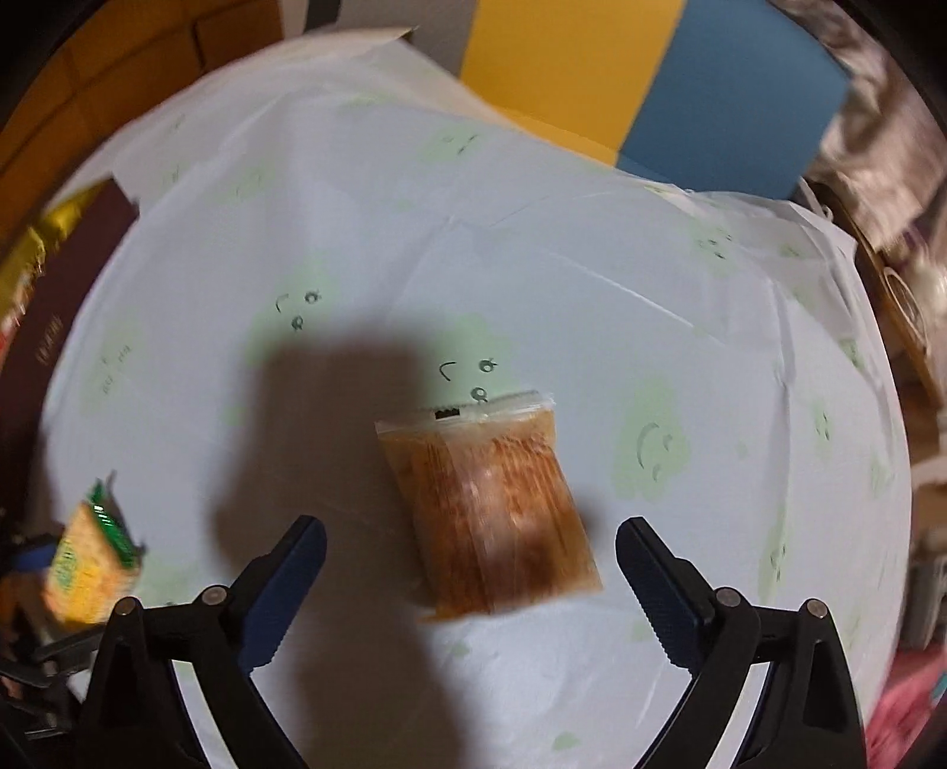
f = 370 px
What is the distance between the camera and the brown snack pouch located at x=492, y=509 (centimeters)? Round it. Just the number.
13
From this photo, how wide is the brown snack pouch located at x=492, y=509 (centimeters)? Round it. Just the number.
6
